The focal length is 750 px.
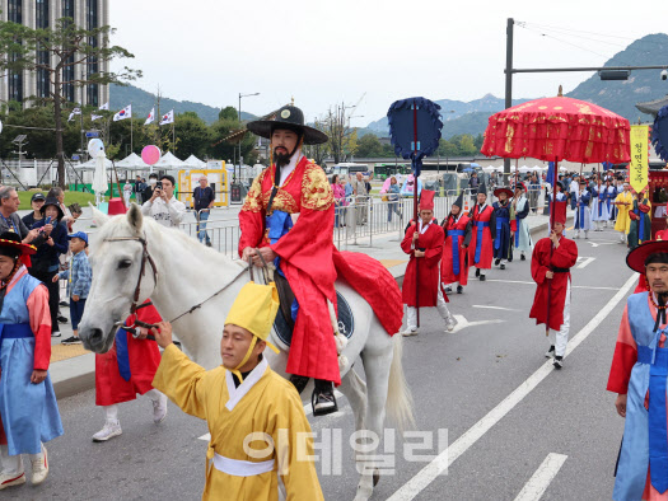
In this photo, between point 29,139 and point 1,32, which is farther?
point 29,139

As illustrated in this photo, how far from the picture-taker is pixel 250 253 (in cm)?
468

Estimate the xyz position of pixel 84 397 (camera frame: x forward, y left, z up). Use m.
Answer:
(7.82, 2.57, -1.52)

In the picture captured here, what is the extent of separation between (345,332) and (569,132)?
5179 mm

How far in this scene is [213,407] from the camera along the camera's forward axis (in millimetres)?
3180

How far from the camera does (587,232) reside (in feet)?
84.5

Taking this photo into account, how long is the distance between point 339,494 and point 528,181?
131ft

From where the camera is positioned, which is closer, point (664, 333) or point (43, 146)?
point (664, 333)

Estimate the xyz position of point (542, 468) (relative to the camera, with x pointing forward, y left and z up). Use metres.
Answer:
(5.77, -1.60, -1.68)

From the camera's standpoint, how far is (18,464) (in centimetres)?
553

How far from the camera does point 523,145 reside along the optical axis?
9.29 metres

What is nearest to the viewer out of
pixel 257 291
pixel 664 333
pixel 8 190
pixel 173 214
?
pixel 257 291

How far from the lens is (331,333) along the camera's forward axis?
4723 mm

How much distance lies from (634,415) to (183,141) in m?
66.8

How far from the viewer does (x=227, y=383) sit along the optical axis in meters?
3.16

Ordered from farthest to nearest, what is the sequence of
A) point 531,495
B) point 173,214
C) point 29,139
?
1. point 29,139
2. point 173,214
3. point 531,495

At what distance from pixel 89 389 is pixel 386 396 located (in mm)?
3906

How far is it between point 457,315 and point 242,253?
786cm

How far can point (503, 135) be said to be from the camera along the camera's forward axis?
946cm

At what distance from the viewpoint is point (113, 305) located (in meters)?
4.22

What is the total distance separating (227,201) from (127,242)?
3169 cm

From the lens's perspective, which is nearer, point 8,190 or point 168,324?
point 168,324

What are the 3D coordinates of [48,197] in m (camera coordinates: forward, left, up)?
(10.18, 3.83, 0.71)
